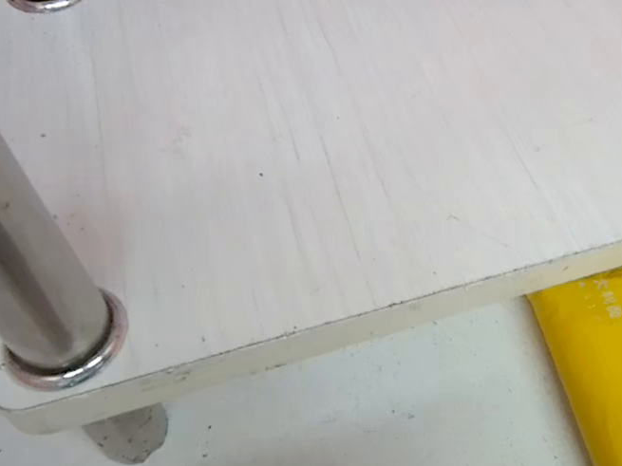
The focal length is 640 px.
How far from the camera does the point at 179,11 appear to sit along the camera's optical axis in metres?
0.281

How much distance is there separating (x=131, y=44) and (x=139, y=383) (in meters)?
0.138

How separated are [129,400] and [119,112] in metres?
0.103

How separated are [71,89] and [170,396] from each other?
12.0 cm

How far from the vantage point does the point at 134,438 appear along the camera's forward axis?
227 millimetres

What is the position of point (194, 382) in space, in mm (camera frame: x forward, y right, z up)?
(191, -31, -40)

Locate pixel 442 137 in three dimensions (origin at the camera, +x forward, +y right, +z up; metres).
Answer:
(0.231, 0.050, 0.033)

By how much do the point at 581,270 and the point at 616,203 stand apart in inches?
1.05

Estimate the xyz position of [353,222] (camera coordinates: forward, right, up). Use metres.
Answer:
(0.211, 0.016, 0.003)

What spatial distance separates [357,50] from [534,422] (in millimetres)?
156

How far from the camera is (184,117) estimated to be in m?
0.244

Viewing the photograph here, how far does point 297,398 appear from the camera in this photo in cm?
24.6

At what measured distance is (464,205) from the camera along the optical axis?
212mm

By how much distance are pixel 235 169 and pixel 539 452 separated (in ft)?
0.481

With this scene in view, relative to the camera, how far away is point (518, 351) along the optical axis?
0.815 feet

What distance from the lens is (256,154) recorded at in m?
0.232

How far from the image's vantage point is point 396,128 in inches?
9.25

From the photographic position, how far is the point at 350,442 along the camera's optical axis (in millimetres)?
234
